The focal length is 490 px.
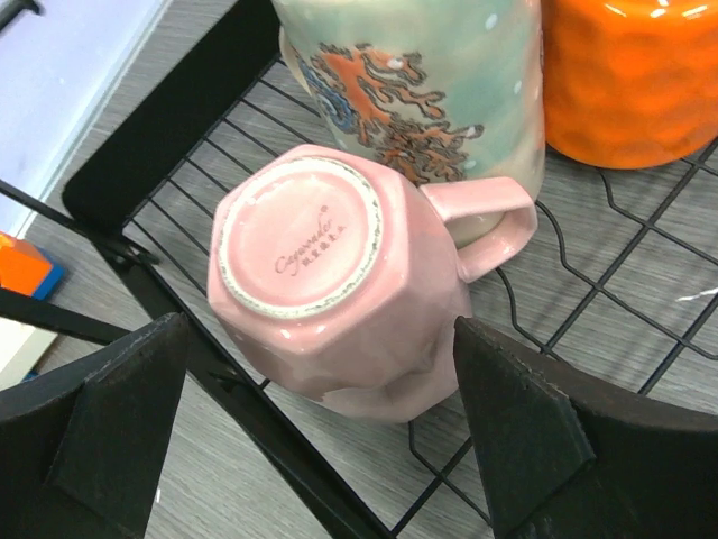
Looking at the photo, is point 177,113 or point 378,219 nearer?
point 378,219

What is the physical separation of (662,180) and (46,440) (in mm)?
273

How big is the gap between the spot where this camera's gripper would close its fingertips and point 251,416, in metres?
0.07

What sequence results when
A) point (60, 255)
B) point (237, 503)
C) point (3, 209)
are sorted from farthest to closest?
point (3, 209) → point (60, 255) → point (237, 503)

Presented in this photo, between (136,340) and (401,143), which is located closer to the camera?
(136,340)

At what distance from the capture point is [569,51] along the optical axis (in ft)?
0.60

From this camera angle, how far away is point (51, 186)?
0.39 metres

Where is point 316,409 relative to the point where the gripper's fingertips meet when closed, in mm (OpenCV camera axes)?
(-10, 54, 103)

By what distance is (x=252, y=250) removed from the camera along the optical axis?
131 mm

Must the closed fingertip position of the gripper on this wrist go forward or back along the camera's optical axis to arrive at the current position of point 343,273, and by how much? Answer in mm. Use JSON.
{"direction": "back", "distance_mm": 26}

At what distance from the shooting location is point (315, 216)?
13.1 centimetres

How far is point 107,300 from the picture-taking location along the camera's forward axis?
12.41 inches

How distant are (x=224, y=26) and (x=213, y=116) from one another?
5.4cm

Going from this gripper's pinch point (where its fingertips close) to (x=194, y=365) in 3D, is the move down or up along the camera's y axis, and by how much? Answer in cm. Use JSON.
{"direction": "down", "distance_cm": 2.1}

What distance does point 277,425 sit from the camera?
22.0 centimetres

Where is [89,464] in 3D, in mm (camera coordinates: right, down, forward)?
(-50, 36, 86)

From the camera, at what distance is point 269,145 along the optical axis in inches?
11.77

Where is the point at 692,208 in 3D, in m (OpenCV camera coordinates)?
(0.157, -0.029, 0.238)

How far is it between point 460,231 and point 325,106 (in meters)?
0.08

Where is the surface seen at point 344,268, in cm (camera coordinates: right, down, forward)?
(-0.4, 0.0, 12.3)

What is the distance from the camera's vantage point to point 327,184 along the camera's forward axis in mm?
132

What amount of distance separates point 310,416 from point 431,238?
5.92 inches

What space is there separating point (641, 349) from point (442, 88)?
0.514 ft

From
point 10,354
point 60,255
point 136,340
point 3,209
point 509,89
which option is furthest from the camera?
point 3,209

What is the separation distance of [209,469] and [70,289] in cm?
17.1

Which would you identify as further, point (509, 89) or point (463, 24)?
point (509, 89)

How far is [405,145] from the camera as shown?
0.16 metres
